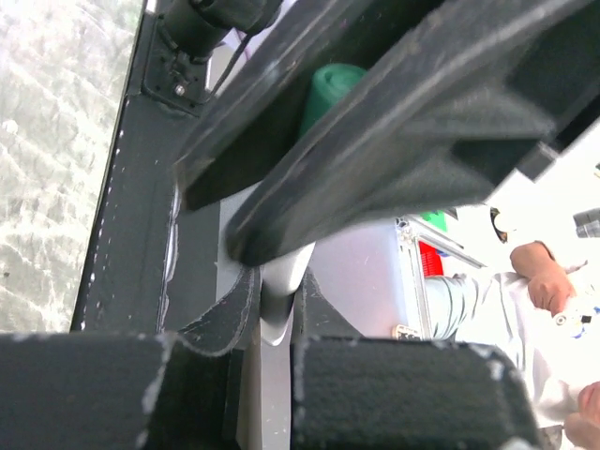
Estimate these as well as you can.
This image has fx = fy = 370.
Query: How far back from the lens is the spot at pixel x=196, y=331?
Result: 7.9 centimeters or so.
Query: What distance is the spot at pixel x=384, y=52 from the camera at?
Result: It's roughly 7.4 centimeters from the lens.
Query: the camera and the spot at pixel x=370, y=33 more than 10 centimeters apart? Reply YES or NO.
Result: NO.
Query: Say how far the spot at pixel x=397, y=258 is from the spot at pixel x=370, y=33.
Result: My estimate is 62.4 centimeters.
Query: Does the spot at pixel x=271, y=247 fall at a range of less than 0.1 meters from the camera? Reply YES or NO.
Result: YES.
